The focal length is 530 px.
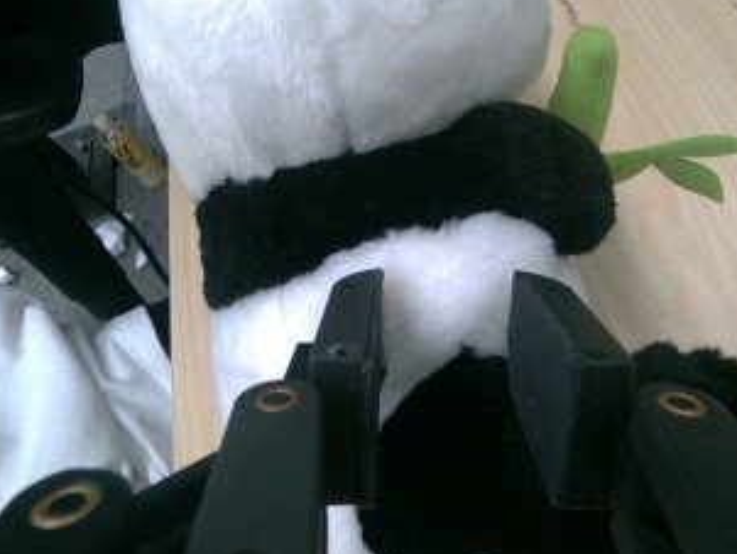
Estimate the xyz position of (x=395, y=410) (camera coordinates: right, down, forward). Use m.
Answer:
(0.007, 0.033, 0.133)

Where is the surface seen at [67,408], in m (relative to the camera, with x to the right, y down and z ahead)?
(-0.181, 0.079, 0.327)

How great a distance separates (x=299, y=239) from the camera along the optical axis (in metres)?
0.15

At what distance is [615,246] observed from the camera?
9.50 inches

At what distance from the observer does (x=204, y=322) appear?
0.28 metres

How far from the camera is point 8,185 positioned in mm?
388

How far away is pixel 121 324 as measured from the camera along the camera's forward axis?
1.304 ft

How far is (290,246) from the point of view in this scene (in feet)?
0.48

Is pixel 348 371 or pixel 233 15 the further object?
pixel 233 15

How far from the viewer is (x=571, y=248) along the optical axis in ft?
0.47

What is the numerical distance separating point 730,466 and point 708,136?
0.25m

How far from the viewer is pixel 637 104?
0.891 ft

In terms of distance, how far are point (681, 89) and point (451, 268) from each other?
0.707 ft

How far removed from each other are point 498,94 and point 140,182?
1267mm

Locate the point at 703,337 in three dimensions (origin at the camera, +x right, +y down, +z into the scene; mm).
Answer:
(140, 25, 214)

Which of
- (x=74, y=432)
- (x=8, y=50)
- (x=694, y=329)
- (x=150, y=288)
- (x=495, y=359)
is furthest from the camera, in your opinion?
(x=150, y=288)

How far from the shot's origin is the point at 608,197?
0.15m

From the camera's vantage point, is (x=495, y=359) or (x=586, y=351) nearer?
(x=586, y=351)

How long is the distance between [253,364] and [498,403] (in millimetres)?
66

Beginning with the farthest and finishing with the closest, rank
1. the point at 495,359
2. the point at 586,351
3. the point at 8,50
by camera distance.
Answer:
the point at 8,50 → the point at 495,359 → the point at 586,351

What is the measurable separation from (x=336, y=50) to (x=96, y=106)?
1.54m

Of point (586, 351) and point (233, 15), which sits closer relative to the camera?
point (586, 351)

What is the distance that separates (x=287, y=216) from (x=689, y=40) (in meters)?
0.26
